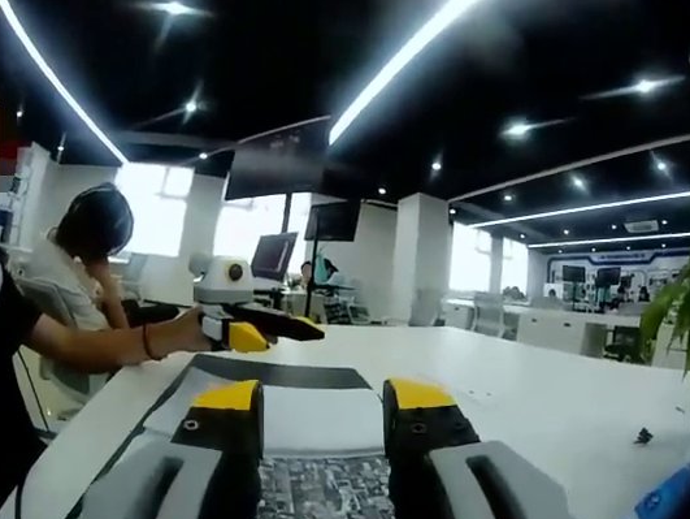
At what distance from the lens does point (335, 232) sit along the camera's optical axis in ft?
7.427

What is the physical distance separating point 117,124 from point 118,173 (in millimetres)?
1295

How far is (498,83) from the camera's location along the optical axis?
2087 millimetres

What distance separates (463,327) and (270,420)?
326.6 cm

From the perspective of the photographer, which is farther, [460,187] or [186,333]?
[460,187]

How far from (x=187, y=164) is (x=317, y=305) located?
3821 millimetres

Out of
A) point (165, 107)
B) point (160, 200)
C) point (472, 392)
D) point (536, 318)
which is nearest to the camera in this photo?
point (472, 392)

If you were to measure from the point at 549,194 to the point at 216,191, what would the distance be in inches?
242.55

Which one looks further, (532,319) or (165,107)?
(165,107)

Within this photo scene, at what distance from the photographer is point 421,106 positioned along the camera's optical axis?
2.734m

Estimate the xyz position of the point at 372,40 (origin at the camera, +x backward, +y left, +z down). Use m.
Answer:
(-1.881, -0.292, -1.950)

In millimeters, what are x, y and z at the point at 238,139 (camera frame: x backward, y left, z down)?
(-3596, 1566, -1792)

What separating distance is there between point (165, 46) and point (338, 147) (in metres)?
2.774

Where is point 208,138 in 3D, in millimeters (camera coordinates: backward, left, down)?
(-3522, 2055, -1855)

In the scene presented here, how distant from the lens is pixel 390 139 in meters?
3.475

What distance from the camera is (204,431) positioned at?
6.4 centimetres

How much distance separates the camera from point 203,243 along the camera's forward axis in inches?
171.82

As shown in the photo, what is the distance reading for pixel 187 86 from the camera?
2.382 m

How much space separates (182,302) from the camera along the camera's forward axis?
13.522 feet

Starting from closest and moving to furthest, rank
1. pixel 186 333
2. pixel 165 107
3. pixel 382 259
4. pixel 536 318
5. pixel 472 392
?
pixel 186 333, pixel 472 392, pixel 536 318, pixel 165 107, pixel 382 259

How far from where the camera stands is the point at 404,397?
0.295ft

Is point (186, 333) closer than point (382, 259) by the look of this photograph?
Yes

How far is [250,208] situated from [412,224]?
2943 millimetres
